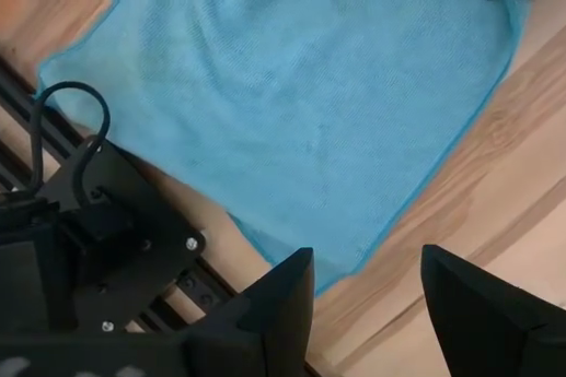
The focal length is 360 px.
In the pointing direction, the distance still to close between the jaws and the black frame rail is 7 in.
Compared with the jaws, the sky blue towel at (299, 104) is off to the left.
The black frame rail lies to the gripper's left.
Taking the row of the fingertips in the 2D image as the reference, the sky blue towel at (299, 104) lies above it.
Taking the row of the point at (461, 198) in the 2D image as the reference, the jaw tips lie below it.
